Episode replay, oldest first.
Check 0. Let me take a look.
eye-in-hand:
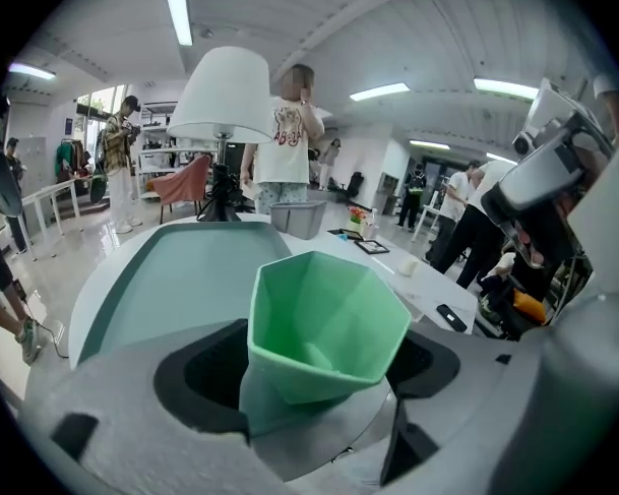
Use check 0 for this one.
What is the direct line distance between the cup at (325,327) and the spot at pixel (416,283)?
~74.5 cm
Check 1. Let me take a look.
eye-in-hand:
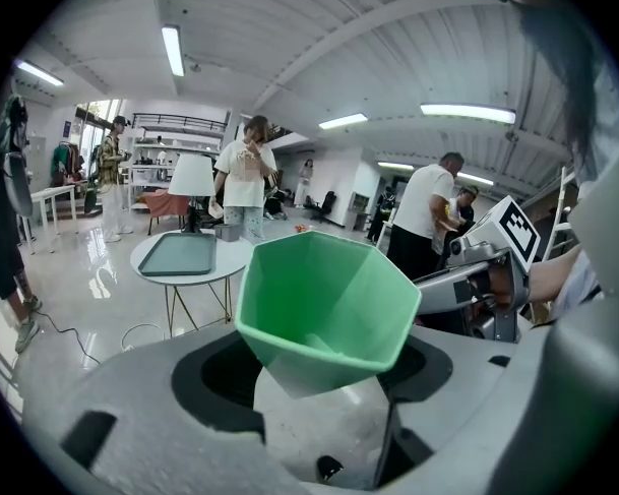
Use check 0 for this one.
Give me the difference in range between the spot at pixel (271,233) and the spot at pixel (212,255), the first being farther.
~8.9 cm
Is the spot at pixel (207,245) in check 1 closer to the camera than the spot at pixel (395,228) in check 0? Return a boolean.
true
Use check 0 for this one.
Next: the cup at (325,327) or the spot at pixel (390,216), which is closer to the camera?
the cup at (325,327)
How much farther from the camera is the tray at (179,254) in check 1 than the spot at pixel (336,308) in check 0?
35.3 cm
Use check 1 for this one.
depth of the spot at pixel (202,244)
~57.4 cm
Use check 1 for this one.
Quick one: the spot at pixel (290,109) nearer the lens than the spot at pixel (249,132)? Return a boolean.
false
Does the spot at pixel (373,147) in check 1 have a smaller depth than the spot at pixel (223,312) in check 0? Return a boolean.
false
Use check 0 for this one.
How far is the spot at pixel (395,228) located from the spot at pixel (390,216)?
~136.3 cm
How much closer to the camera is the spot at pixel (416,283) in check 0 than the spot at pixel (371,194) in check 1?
431.9 cm
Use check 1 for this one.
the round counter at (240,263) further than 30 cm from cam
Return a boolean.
true
